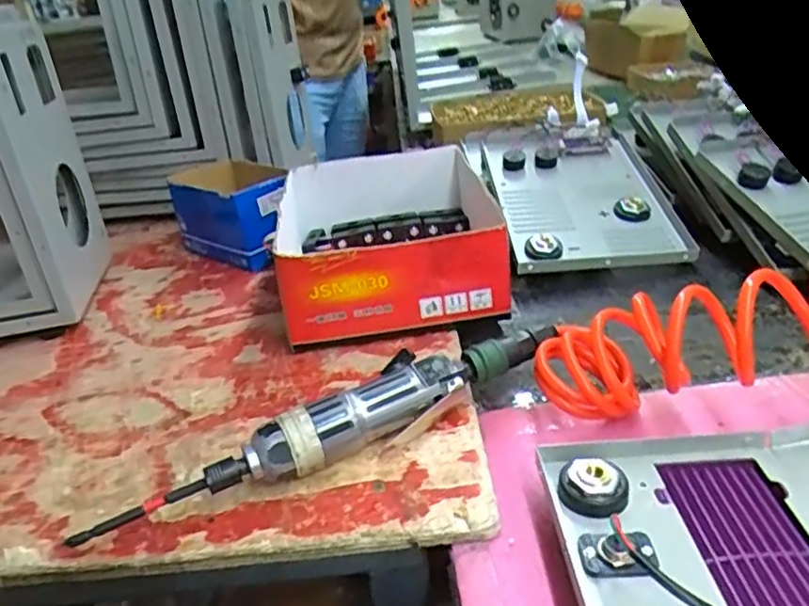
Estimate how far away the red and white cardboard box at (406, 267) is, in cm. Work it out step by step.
Edge pixels: (273, 263), (507, 229)
True size across the view ≈ 24.2 cm
Size in pixels = sqrt((507 - 273)^2 + (263 - 229)^2) = 236 px
Focal length ≈ 660 px
Depth = focal length * true size / size in pixels = 660 * 24.2 / 236 = 67.7 cm
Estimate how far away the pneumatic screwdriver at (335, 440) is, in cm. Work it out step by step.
Edge pixels: (65, 542), (556, 331)
True size across the view ≈ 36.1 cm
Size in pixels = sqrt((556 - 65)^2 + (542 - 331)^2) = 534 px
Depth = focal length * true size / size in pixels = 660 * 36.1 / 534 = 44.6 cm
